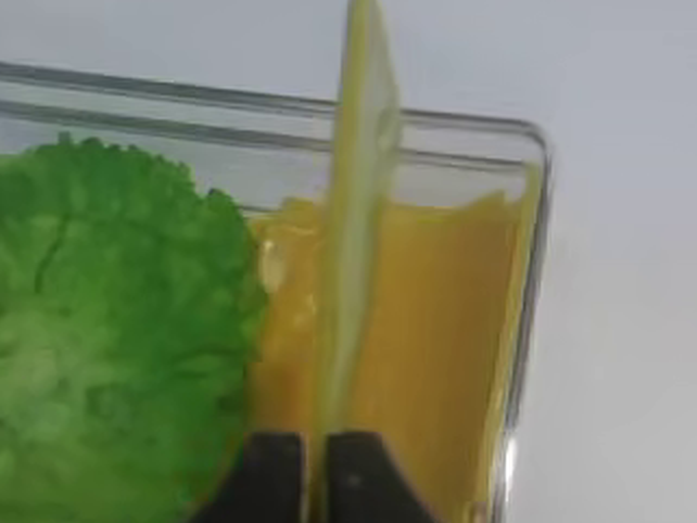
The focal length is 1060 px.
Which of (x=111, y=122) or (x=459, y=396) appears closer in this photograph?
(x=459, y=396)

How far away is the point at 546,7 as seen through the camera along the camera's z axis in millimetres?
368

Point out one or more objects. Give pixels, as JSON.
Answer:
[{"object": "slice", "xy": [357, 198]}]

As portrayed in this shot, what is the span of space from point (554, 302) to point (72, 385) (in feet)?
0.487

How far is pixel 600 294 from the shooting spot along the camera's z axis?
33.2 centimetres

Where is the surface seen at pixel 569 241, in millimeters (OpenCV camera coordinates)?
(70, -6, 339)

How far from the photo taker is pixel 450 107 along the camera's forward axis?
36.0 cm

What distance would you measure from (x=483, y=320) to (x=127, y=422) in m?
0.102

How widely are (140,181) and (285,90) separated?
71mm

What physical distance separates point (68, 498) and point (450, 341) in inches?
4.21

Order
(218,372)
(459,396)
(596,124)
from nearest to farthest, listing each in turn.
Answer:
(459,396), (218,372), (596,124)

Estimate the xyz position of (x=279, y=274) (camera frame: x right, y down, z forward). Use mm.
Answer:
(-20, 4, 306)

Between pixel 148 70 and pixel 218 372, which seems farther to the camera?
pixel 148 70

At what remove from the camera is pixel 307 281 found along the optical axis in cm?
30.5

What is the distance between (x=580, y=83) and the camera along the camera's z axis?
1.173 ft

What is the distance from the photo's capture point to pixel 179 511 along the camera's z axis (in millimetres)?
269

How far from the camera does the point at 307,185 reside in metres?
0.322

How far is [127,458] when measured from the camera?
28.2 centimetres
